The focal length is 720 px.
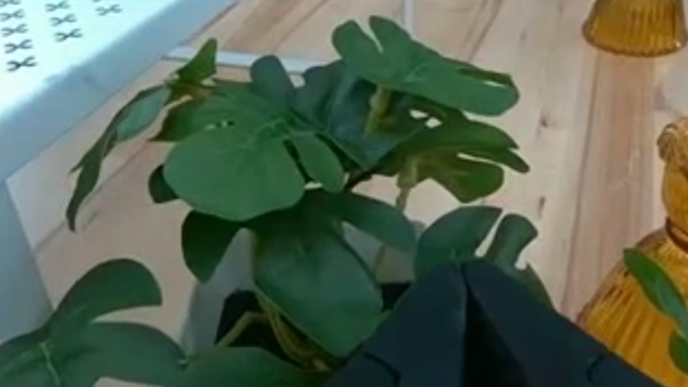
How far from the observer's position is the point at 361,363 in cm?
7.2

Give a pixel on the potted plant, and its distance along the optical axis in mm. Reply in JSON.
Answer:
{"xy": [328, 189], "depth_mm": 148}

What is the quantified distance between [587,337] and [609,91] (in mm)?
378

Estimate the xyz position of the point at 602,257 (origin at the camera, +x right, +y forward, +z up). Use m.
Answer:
(0.112, 0.304, -0.028)

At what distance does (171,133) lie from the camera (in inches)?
6.04

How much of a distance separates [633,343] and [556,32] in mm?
326

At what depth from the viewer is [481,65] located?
0.46m

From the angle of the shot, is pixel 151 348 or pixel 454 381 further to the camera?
pixel 151 348

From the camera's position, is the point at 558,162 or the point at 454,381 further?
the point at 558,162

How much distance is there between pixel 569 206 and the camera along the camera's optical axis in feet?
1.10

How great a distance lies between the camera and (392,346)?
7.6cm

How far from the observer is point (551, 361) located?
0.07 metres

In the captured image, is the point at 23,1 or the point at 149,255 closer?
the point at 23,1

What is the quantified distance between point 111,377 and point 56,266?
0.21 metres

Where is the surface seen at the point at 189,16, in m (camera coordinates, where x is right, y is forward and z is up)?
(-0.042, 0.198, 0.048)

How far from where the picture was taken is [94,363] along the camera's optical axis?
0.14 meters

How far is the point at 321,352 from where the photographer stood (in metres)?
0.14
